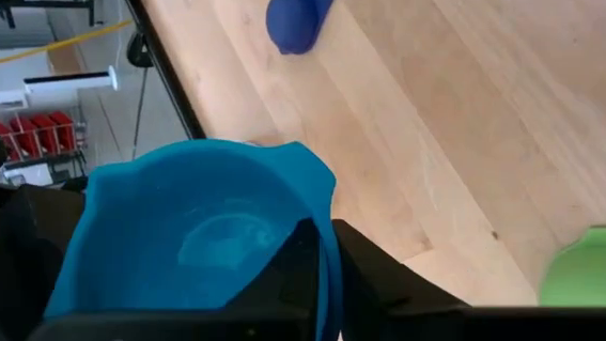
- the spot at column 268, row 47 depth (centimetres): 33.0
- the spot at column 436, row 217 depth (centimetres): 23.3
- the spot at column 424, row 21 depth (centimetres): 20.5
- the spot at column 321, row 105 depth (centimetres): 29.4
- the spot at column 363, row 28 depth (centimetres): 24.0
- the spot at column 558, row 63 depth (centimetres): 16.1
